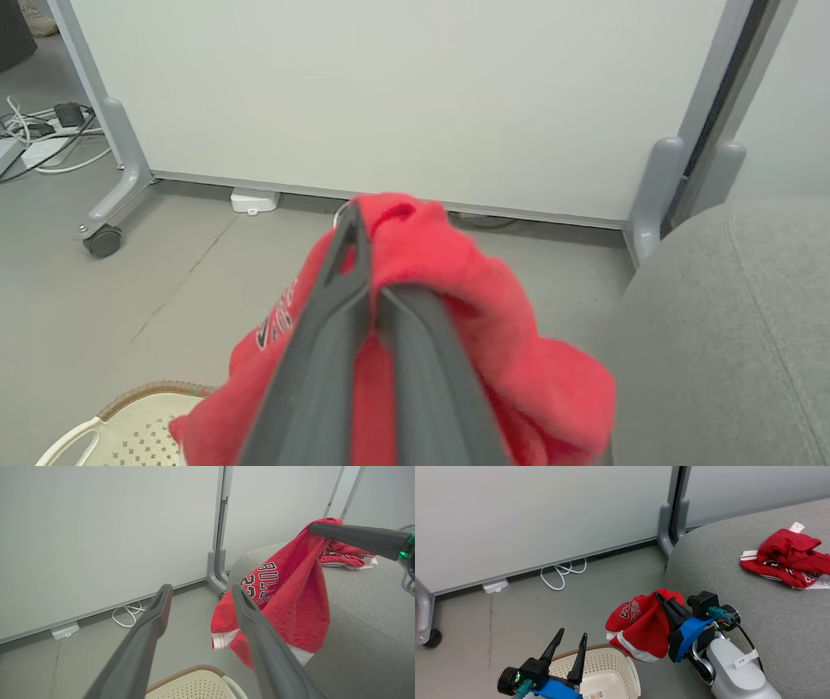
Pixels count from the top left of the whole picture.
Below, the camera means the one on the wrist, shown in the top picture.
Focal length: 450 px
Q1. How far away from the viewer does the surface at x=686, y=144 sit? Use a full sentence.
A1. Looking through the camera, the surface at x=686, y=144 is about 65.5 cm away.

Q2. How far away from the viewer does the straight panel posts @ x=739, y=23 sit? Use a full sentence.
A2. Looking through the camera, the straight panel posts @ x=739, y=23 is about 53.7 cm away.

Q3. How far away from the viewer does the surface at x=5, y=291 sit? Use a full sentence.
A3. Looking through the camera, the surface at x=5, y=291 is about 73.0 cm away.

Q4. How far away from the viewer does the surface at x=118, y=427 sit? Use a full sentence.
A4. Looking through the camera, the surface at x=118, y=427 is about 44.0 cm away.

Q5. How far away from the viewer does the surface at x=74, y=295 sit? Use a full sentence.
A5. Looking through the camera, the surface at x=74, y=295 is about 72.7 cm away.

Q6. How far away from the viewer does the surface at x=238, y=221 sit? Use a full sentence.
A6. Looking through the camera, the surface at x=238, y=221 is about 87.4 cm away.

